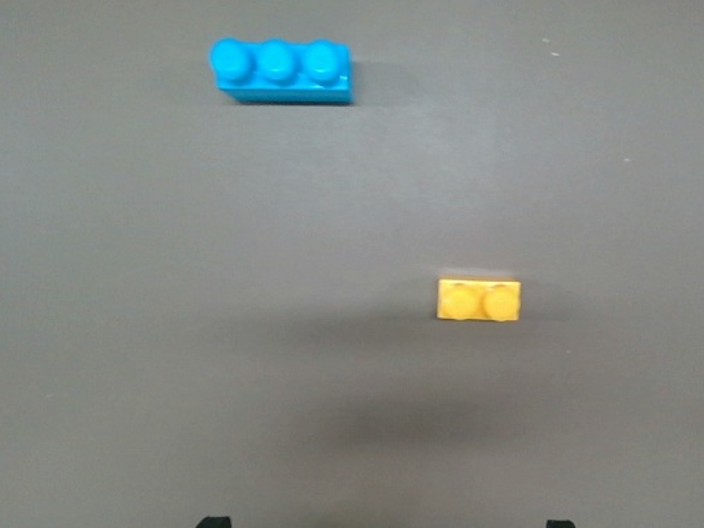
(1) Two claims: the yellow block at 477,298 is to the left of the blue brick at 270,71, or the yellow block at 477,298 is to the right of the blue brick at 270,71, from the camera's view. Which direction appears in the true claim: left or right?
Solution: right
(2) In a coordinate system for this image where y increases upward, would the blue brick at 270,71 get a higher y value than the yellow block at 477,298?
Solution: yes
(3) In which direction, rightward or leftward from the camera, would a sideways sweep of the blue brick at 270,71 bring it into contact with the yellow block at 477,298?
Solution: rightward
